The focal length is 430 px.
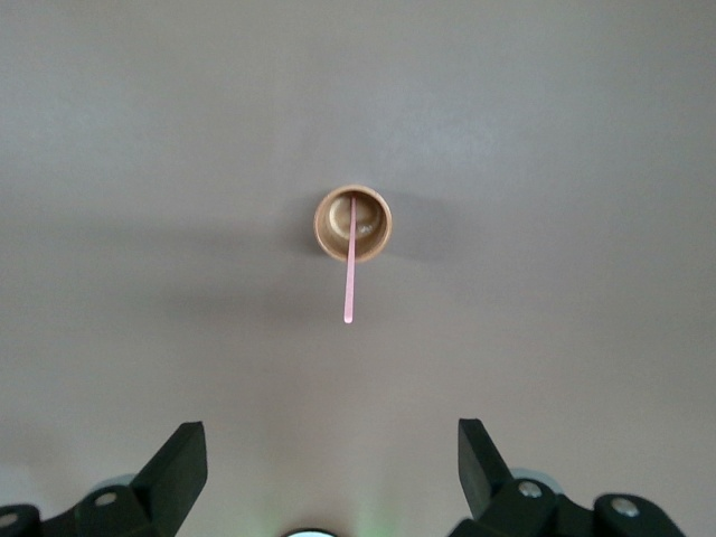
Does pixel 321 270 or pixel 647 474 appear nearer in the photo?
pixel 321 270

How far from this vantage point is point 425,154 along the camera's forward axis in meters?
0.557

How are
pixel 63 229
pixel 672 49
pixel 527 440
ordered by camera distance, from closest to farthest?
pixel 672 49
pixel 63 229
pixel 527 440

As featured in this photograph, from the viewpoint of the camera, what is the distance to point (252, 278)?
594 mm

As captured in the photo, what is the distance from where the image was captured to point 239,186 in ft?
1.864

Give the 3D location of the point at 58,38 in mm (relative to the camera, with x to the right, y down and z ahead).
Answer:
(-374, -287, 532)

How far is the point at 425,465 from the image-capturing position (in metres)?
0.654

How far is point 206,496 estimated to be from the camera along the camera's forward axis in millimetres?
668

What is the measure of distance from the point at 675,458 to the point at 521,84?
0.594m

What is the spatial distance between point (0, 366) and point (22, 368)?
1.25 inches

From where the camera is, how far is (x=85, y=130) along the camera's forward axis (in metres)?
0.555

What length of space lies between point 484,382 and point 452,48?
1.475 ft

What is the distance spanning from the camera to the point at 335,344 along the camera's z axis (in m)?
0.613

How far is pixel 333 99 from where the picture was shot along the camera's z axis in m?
0.544

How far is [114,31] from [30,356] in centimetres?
46.3

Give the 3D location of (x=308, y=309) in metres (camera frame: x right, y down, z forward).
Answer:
(-0.073, 0.054, 0.603)

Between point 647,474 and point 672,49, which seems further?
point 647,474

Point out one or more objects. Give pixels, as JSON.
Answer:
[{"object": "chopstick", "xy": [350, 274]}]
